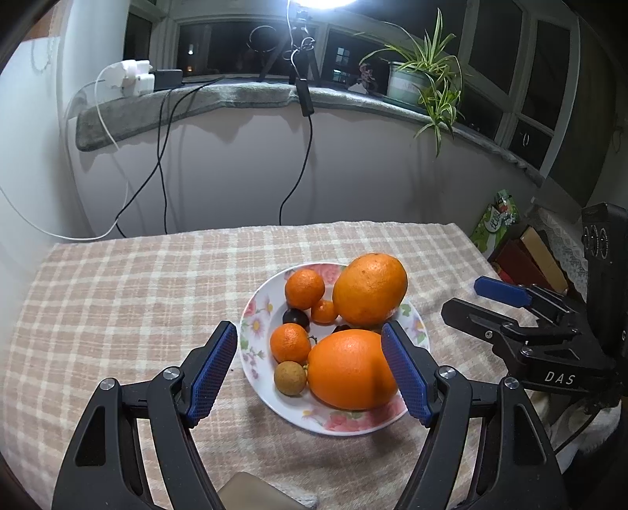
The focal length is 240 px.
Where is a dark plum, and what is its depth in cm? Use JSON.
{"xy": [295, 316], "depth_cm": 22.2}
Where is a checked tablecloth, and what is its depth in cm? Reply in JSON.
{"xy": [130, 298], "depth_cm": 22.2}
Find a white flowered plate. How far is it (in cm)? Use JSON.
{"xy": [251, 326], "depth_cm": 20.2}
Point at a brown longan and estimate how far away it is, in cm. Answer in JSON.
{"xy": [290, 377], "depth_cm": 16.1}
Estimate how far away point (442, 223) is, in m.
0.687
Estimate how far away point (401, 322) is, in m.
0.235
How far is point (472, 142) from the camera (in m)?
0.486
